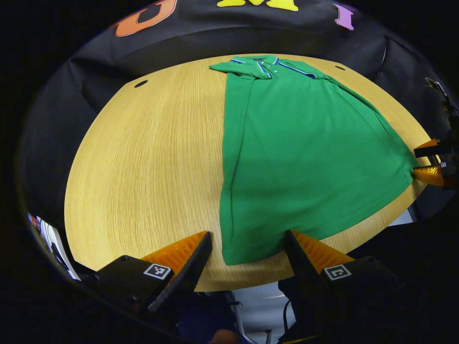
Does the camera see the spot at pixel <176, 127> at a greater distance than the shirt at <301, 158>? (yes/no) Yes.
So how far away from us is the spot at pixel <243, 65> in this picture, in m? About 0.333 metres.
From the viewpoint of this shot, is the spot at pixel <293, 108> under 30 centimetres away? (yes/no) Yes.
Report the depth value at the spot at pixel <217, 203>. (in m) About 0.155 metres.
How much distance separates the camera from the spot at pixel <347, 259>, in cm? About 6.6 centimetres.
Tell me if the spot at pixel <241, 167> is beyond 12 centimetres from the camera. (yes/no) Yes.
